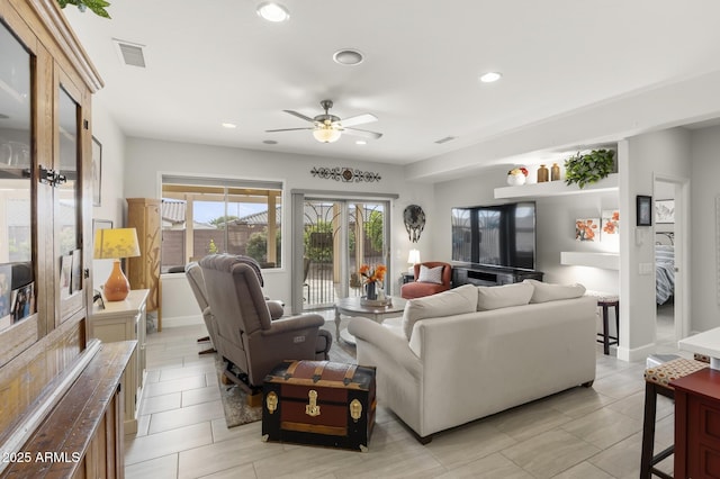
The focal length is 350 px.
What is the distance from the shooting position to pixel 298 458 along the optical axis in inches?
86.2

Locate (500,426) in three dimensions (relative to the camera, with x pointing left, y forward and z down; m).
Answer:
(-1.00, 2.53, 1.34)

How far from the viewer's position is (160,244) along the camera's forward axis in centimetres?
493

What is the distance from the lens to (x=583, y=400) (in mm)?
2914

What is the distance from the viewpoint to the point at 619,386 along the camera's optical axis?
319cm

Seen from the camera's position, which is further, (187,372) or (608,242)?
(608,242)

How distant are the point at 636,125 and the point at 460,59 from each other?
206 centimetres

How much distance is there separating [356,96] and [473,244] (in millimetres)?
3638

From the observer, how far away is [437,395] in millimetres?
2303

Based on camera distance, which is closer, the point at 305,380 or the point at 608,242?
the point at 305,380

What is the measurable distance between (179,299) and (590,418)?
207 inches

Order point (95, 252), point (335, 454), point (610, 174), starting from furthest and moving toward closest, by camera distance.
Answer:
point (610, 174), point (95, 252), point (335, 454)

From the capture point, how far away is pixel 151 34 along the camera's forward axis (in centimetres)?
250

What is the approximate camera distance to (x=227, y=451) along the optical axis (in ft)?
7.41

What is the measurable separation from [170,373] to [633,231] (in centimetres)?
501

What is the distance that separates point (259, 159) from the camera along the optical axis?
5930mm

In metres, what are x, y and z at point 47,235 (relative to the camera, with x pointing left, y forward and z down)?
(0.91, 1.03, -0.01)

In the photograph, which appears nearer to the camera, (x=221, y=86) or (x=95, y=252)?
(x=95, y=252)

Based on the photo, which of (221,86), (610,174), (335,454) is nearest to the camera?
(335,454)

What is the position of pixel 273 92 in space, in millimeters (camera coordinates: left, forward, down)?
(858, 3535, -1464)

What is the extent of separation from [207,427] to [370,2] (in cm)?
304

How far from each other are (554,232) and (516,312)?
314 centimetres

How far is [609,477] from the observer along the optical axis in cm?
201
